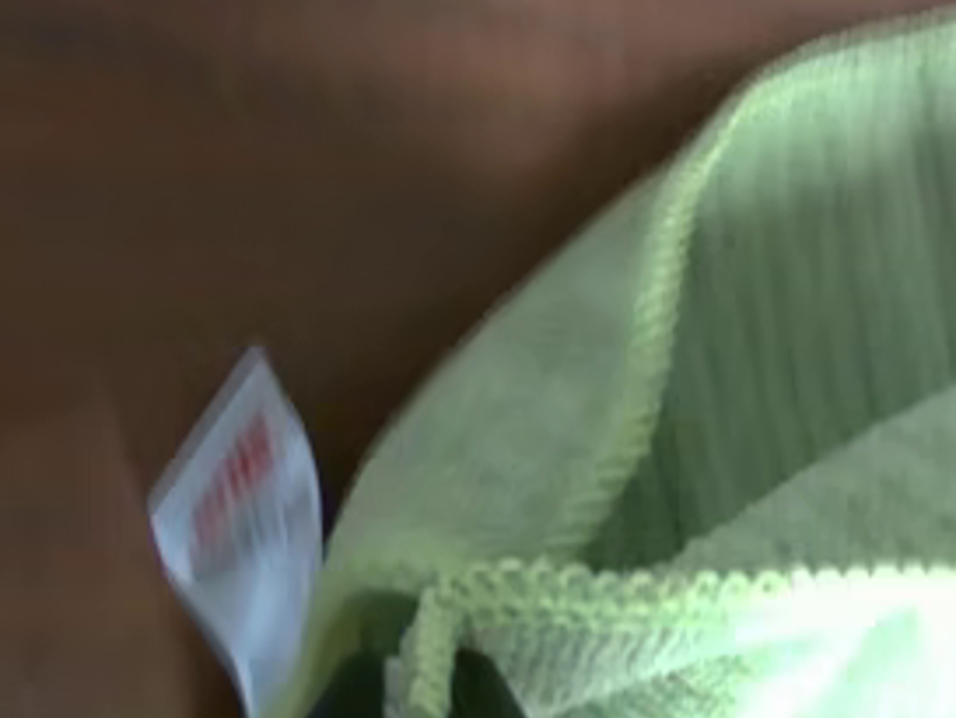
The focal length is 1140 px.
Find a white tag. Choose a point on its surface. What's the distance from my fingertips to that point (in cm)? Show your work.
Where the fingertips would meet: pixel (396, 710), depth ~ 9.5 cm
White tag: pixel (239, 492), depth ~ 13.6 cm
Ahead = object depth - fingertip depth = 13.6 - 9.5 = 4.1 cm
Right of the fingertips ~ -1.9 cm
Down from the fingertips ~ -1.2 cm
Straight-line distance = sqrt(ahead**2 + right**2 + down**2) = sqrt(4.1**2 + (-1.9)**2 + (-1.2)**2) = 4.7 cm
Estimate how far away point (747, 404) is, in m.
0.166
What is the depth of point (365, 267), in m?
0.145
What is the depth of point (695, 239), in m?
0.166
